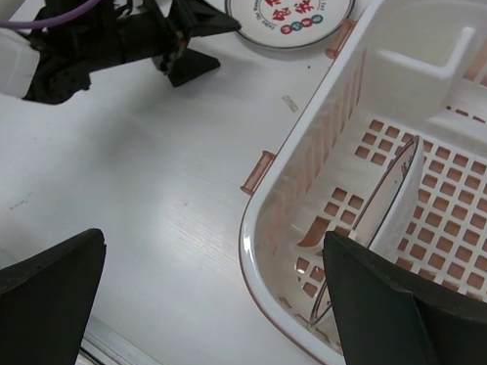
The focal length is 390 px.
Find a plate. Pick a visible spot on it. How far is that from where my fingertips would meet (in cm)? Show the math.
Where the fingertips would meet: at (211, 238), depth ≈ 14.9 cm
Plate: at (288, 1), depth ≈ 61.0 cm
Ahead = object depth - fingertip depth = 61.0 - 14.9 = 46.1 cm
Right of the fingertips ≈ 10.5 cm
Down from the fingertips ≈ -31.9 cm
Distance = √(ahead² + right² + down²) = √(46.1² + 10.5² + (-31.9)²) = 57.0 cm
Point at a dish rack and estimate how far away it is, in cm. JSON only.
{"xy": [431, 65], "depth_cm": 43.5}
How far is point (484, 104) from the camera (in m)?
0.48
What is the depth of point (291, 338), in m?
0.29
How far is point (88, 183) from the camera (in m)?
0.56
